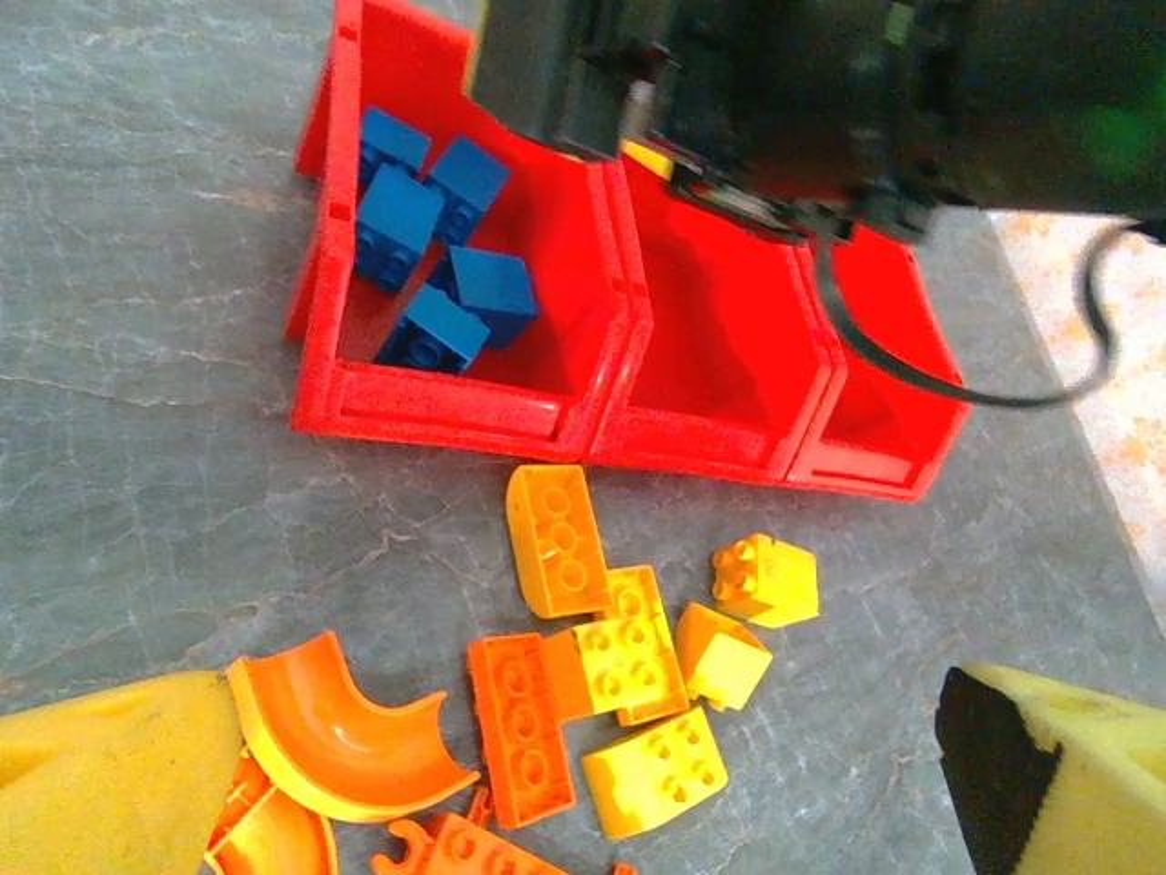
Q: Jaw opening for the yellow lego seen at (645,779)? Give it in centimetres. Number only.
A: 3.4
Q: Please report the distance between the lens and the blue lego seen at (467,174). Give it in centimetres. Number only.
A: 33.9
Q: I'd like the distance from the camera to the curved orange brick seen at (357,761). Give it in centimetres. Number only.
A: 22.8
